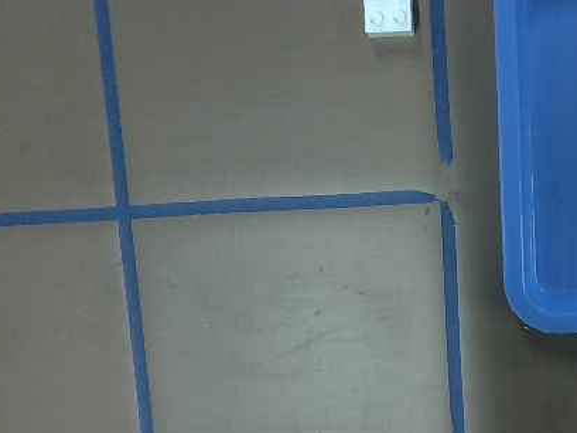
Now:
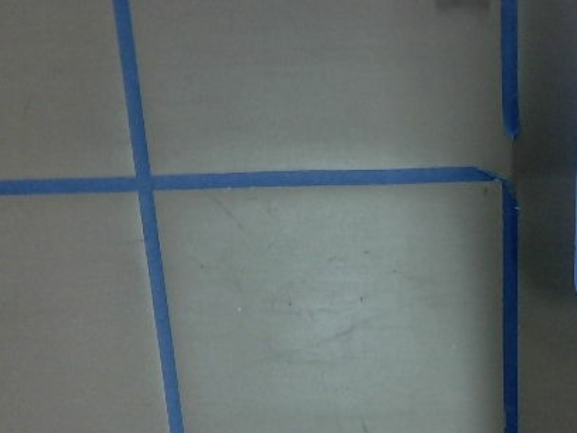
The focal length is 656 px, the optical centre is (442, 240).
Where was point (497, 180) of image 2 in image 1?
[436, 201]
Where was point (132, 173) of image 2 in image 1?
[113, 204]
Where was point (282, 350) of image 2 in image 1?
[245, 363]
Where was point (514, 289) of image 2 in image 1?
[454, 301]
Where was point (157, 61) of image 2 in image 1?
[137, 106]
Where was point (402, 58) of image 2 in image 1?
[348, 98]
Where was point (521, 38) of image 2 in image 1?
[450, 79]
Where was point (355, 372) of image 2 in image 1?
[312, 384]
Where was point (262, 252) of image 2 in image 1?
[227, 273]
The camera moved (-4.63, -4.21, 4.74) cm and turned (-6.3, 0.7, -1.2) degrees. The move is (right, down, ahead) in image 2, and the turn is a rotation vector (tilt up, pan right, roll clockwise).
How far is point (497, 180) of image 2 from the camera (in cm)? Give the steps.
Match in image 1: (436, 201)
Lens distortion: small
Without the rotation = (436, 201) rotated by (6.3, -0.7, 1.2) degrees = (429, 128)
Parallax in x = 429 - 497 = -68 px
Pixels from centre = 429 - 442 = -13 px
Depth = (focal length × move right - pixels from centre × move ahead) / parallax = (656 × (-4.63) - (-13) × 4.74) / (-68) = (-3037.28 - (-61.62)) / (-68) = -2975.66 / (-68) = 43.8 cm
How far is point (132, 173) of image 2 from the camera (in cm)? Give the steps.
Match in image 1: (113, 204)
Lens distortion: small
Without the rotation = (113, 204) rotated by (6.3, -0.7, 1.2) degrees = (100, 123)
Parallax in y = 123 - 173 = -50 px
Pixels from centre = 123 - 240 = -117 px
Depth = (focal length × move down - pixels from centre × move ahead) / parallax = (656 × (-4.21) - (-117) × 4.74) / (-50) = (-2761.76 - (-554.58)) / (-50) = -2207.18 / (-50) = 44.1 cm
